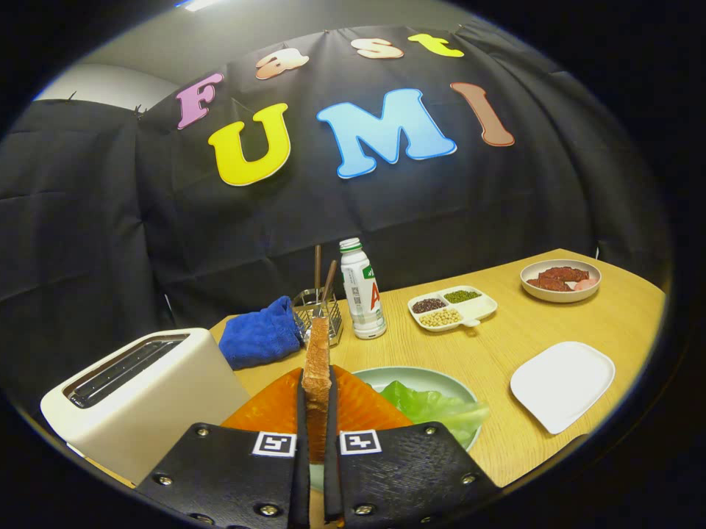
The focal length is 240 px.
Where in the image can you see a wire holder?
(323, 307)

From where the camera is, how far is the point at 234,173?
2.070 ft

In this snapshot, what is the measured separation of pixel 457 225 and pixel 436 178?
0.151 meters

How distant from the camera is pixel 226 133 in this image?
0.606 meters

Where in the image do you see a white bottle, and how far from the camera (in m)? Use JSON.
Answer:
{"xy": [362, 290], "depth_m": 0.400}

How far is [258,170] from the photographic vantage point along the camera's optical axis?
2.049 feet

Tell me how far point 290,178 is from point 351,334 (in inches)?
19.68

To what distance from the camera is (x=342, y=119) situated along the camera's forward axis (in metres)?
0.569

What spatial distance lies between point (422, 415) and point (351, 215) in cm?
54.9

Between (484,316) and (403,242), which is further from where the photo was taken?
(403,242)

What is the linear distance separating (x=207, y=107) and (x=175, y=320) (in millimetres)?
1005

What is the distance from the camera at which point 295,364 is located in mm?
369

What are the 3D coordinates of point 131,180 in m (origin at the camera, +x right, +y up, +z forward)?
(-0.899, 0.431, 0.618)

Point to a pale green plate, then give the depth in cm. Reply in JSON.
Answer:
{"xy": [423, 378], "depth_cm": 24.5}

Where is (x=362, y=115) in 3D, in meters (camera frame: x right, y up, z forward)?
(0.044, 0.484, 0.560)

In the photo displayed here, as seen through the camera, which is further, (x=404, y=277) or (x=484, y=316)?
(x=404, y=277)

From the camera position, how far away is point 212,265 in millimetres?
696

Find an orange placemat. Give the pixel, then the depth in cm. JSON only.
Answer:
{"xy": [276, 408], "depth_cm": 8.6}

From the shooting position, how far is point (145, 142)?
616 millimetres

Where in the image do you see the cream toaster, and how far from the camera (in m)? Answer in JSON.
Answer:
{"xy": [143, 400], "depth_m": 0.081}

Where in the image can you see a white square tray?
[562,383]

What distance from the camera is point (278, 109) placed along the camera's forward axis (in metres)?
0.582

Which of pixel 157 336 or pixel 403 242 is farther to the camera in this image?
pixel 403 242
